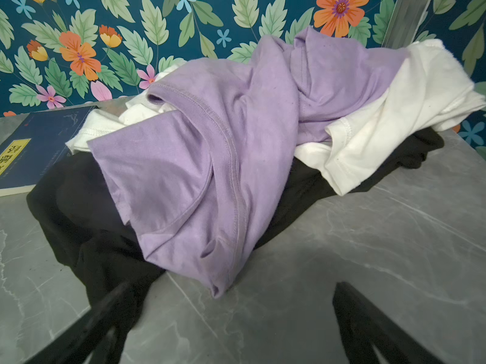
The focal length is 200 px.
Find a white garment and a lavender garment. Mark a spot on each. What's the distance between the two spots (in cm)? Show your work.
White garment: pixel (430, 96), depth ~ 19.0 cm
Lavender garment: pixel (195, 167), depth ~ 18.6 cm
Gap across the image ~ 22.6 cm
Depth gap = 19.0 - 18.6 = 0.4 cm
Distance = sqrt(gap across the image**2 + depth gap**2) = sqrt(22.6**2 + 0.4**2) = 22.6 cm
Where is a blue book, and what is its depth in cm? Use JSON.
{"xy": [33, 148], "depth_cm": 33.0}
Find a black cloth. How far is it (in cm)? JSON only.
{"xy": [92, 241], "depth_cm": 16.3}
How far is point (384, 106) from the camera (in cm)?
19.9
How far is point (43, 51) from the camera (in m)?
0.402
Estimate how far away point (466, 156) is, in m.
0.212
